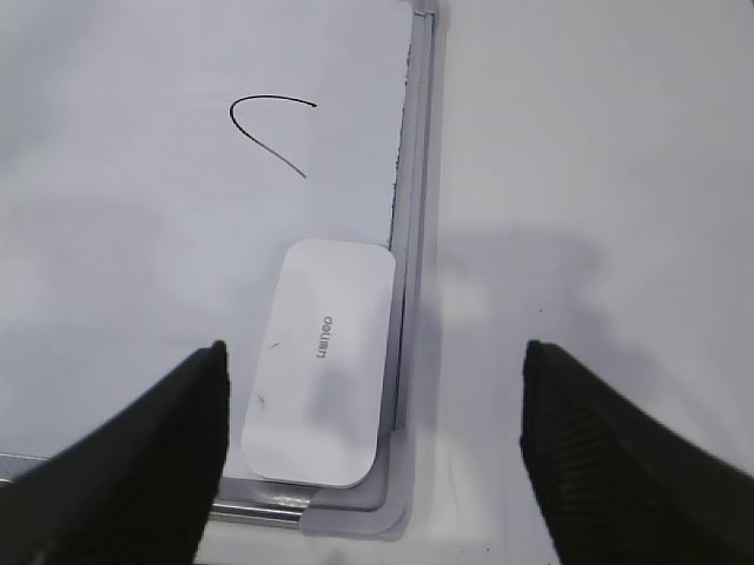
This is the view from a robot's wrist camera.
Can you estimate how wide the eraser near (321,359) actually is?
approx. 0.060 m
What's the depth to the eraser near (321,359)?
approx. 0.277 m
